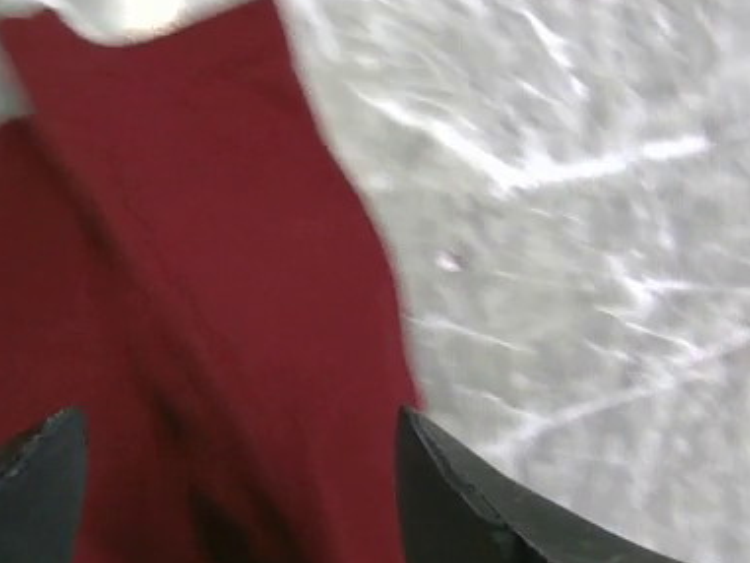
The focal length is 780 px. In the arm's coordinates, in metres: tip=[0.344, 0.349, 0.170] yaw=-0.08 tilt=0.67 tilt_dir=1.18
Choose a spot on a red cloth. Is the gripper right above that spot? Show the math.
Red cloth: pixel (154, 254)
Where the gripper would land: (193, 348)
Offset right in the image: about -0.009 m
Offset up in the image: about 0.024 m
Image right, in the arm's axes = (cos(yaw), sin(yaw)) = (cos(-0.08), sin(-0.08)) = (0.997, -0.080)
Image up, in the arm's axes = (-sin(yaw), cos(yaw)) = (0.080, 0.997)
Move = offset right * image right + offset up * image up = -0.009 * (0.997, -0.080) + 0.024 * (0.080, 0.997) = (-0.007, 0.025) m
Target = tip + move = (0.344, 0.349) + (-0.007, 0.025) = (0.337, 0.374) m
Length of the move = sqrt((-0.007)^2 + 0.025^2) = 0.026 m
Lined up (within 0.02 m)? 0.026 >= 0.02, so no
